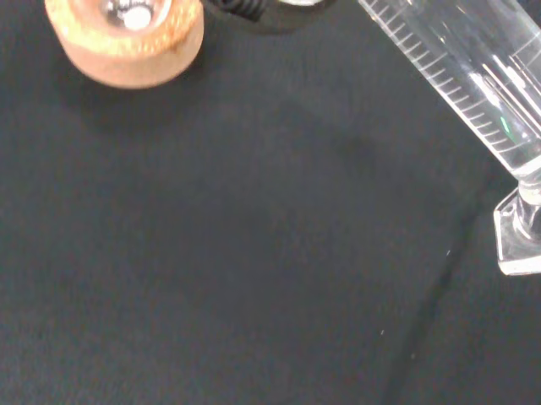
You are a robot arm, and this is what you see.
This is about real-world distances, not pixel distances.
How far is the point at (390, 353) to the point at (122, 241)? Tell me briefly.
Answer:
Close to 14.3 centimetres.
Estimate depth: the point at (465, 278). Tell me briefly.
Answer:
Roughly 27.2 centimetres from the viewpoint.
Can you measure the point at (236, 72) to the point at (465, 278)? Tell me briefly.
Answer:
They're about 16.8 centimetres apart.
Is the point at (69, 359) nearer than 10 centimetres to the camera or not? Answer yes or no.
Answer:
No
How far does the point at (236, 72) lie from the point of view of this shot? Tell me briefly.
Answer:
The depth is 29.4 centimetres.
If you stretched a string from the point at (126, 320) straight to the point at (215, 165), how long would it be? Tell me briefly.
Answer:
My estimate is 9.0 centimetres.
